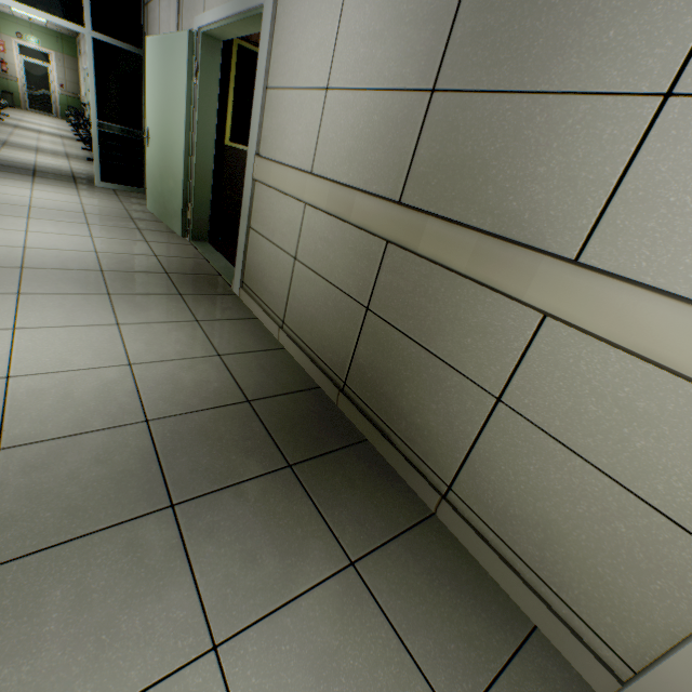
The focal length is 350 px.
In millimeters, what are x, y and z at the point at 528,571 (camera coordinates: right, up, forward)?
(673, -833, 1278)

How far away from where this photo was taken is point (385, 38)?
1.58 m

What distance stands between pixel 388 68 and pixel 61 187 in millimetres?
5677

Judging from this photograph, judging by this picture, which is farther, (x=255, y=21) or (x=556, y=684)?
(x=255, y=21)

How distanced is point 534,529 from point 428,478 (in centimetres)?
47

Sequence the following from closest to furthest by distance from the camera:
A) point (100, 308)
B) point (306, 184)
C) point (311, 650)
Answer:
point (311, 650) < point (306, 184) < point (100, 308)

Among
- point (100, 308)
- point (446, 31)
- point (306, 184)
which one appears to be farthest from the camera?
point (100, 308)

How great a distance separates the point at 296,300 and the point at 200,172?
2.64 metres

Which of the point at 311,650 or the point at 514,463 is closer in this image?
the point at 311,650

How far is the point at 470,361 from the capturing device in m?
1.39

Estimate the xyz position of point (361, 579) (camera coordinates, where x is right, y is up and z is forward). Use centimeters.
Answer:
(6, -84, 124)

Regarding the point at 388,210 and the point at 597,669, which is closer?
the point at 597,669

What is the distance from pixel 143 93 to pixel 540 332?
6995mm

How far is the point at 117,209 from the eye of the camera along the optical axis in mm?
4793

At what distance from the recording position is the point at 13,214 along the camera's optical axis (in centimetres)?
360

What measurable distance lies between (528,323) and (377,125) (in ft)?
3.91

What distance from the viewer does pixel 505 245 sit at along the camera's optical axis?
1185 mm

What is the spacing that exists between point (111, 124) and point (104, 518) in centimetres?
655

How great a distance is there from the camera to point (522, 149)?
116 cm

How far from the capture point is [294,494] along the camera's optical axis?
4.86ft

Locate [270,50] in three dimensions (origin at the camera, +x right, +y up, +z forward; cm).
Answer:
(-52, 204, 239)

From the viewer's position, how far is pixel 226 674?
93 cm

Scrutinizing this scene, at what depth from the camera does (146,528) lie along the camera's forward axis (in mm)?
1211
